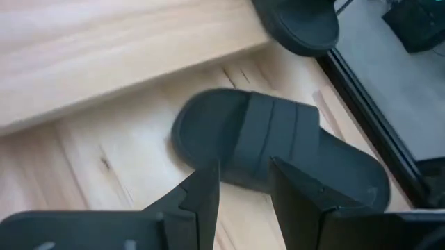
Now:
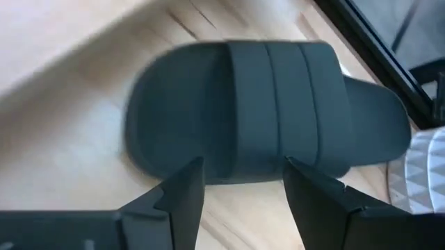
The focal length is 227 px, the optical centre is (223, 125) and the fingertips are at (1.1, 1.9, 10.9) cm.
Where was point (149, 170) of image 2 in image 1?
[182, 153]
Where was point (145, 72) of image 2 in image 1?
[195, 97]
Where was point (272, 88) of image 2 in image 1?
[267, 123]
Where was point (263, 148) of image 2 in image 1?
[249, 157]
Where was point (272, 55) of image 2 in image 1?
[275, 106]
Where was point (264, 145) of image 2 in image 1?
[250, 156]
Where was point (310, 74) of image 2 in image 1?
[296, 123]
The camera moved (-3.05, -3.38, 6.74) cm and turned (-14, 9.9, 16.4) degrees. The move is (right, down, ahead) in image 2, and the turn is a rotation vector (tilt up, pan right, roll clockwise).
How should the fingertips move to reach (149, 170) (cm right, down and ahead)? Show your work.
Match in image 1: (182, 153)
Lens distortion: small
With the camera's turn undone = (182, 153) rotated by (14, -9.9, -16.4) degrees = (143, 115)
Shift in y = 115 - 170 = -55 px
Pixels from centre = 115 - 125 = -10 px
Depth = (focal length * move down - pixels from centre * move ahead) / shift = (227 * (-3.38) - (-10) * 6.74) / (-55) = (-767.26 - (-67.4)) / (-55) = -699.86 / (-55) = 12.7 cm
Right of the camera = (x - centre x) * depth / focal length = (149 - 223) * 12.7 / 227 = -4.1 cm
Down from the camera = (y - centre y) * depth / focal length = (170 - 125) * 12.7 / 227 = 2.5 cm
Offset = (right, down, depth) - fingertips = (-4.1, 2.5, 12.7) - (1.1, 1.9, 10.9) = (-5.2, 0.6, 1.8) cm
Between the fingers? no
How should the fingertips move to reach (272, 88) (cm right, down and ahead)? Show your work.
Match in image 1: (267, 123)
Lens distortion: small
With the camera's turn undone = (267, 123) rotated by (14, -9.9, -16.4) degrees = (218, 60)
Shift in x = 218 - 272 = -54 px
Pixels from centre = 218 - 223 = -5 px
Depth = (focal length * move right - pixels from centre * move ahead) / shift = (227 * (-3.05) - (-5) * 6.74) / (-54) = (-692.35 - (-33.7)) / (-54) = -658.65 / (-54) = 12.2 cm
Right of the camera = (x - centre x) * depth / focal length = (272 - 223) * 12.2 / 227 = 2.6 cm
Down from the camera = (y - centre y) * depth / focal length = (88 - 125) * 12.2 / 227 = -2.0 cm
Offset = (right, down, depth) - fingertips = (2.6, -2.0, 12.2) - (1.1, 1.9, 10.9) = (1.5, -3.9, 1.3) cm
Between the fingers? no
